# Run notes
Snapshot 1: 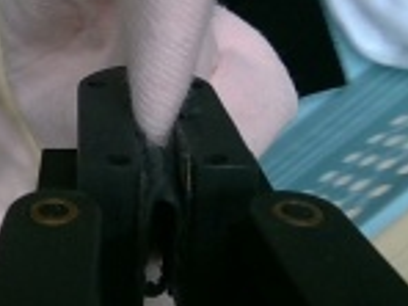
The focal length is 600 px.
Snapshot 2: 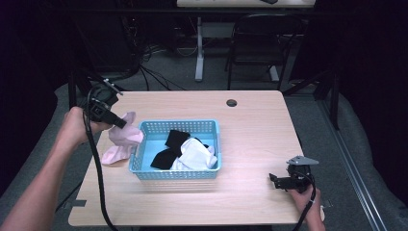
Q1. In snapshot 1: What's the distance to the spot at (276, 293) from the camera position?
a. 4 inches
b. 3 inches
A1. b. 3 inches

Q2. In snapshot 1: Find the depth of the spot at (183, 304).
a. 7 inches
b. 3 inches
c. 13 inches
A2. b. 3 inches

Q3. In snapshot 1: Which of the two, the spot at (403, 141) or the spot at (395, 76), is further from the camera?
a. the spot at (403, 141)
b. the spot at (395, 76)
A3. b. the spot at (395, 76)

